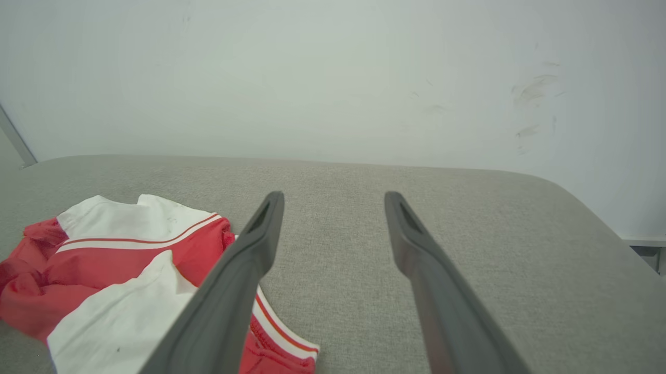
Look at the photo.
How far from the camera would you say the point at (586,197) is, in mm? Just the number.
625

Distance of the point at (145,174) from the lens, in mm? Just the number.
448

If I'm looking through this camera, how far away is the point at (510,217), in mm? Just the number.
338

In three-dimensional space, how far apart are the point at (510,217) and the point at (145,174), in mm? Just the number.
589

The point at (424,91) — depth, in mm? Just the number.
551

